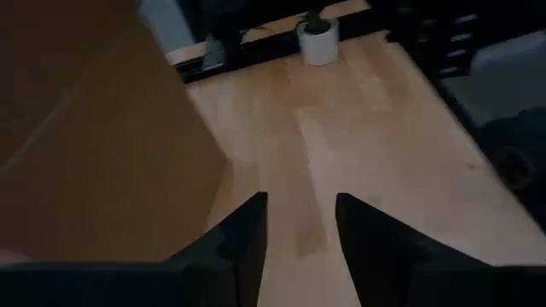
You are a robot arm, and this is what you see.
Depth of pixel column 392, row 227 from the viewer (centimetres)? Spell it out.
seven centimetres
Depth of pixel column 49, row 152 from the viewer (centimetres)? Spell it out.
twenty-one centimetres
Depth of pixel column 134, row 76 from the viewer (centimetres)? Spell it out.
twenty-nine centimetres
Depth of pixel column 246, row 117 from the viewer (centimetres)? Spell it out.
fifty-six centimetres
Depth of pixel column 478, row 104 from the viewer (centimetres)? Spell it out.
forty-six centimetres
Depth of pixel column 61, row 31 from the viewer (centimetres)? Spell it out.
twenty-two centimetres
